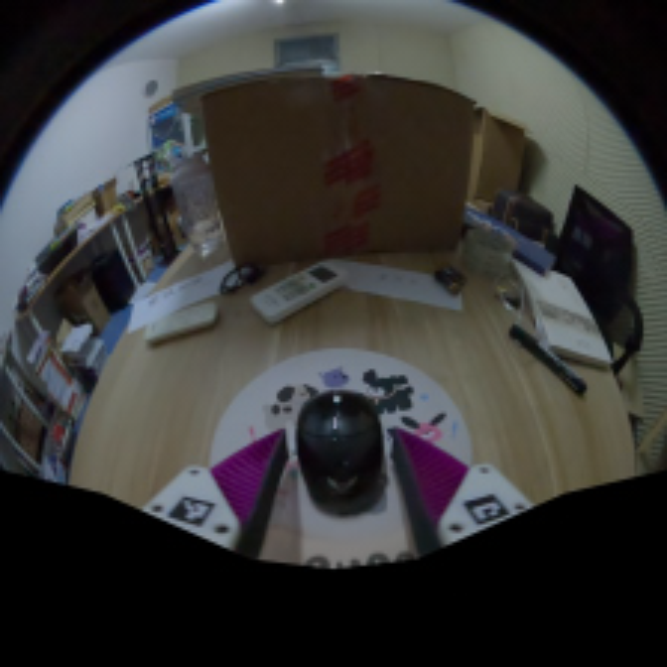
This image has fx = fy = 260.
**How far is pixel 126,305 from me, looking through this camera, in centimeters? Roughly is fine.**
160 cm

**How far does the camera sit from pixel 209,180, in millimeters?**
389 mm

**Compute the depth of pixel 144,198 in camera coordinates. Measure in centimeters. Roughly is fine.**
161 cm

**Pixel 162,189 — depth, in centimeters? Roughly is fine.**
180 cm

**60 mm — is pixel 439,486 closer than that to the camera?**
no

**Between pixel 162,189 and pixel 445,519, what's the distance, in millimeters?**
2830 mm

